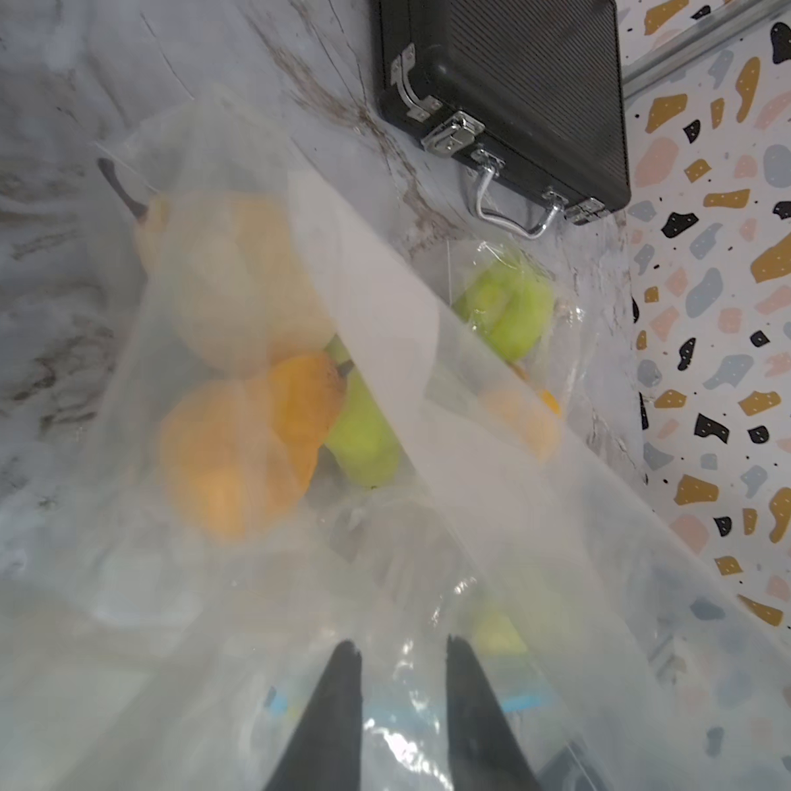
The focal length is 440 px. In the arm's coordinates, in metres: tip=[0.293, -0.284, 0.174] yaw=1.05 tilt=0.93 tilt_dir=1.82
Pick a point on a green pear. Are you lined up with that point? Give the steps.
Green pear: pixel (503, 306)
Going straight down, the gripper lands at: (173, 557)
Error right in the image ≈ 0.177 m
Error up in the image ≈ 0.138 m
Image right, in the arm's axes = (cos(yaw), sin(yaw)) = (cos(1.05), sin(1.05)) = (0.498, 0.867)
Image up, in the arm's axes = (-sin(yaw), cos(yaw)) = (-0.867, 0.498)
Move = error right · image right + error up · image up = 0.177 · (0.498, 0.867) + 0.138 · (-0.867, 0.498) = (-0.032, 0.222) m
Goal = tip + move = (0.293, -0.284) + (-0.032, 0.222) = (0.261, -0.062) m
Length of the move = √((-0.032)² + 0.222²) = 0.224 m
Lined up (within 0.02 m)? 0.224 ≥ 0.02, so no
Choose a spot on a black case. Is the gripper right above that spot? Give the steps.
Black case: pixel (517, 64)
Going straight down, the gripper lands at: (173, 557)
Error right in the image ≈ 0.190 m
Error up in the image ≈ 0.308 m
Image right, in the arm's axes = (cos(yaw), sin(yaw)) = (cos(1.05), sin(1.05)) = (0.498, 0.867)
Image up, in the arm's axes = (-sin(yaw), cos(yaw)) = (-0.867, 0.498)
Move = error right · image right + error up · image up = 0.190 · (0.498, 0.867) + 0.308 · (-0.867, 0.498) = (-0.172, 0.318) m
Goal = tip + move = (0.293, -0.284) + (-0.172, 0.318) = (0.121, 0.034) m
Length of the move = √((-0.172)² + 0.318²) = 0.362 m
Lined up (within 0.02 m)? 0.362 ≥ 0.02, so no
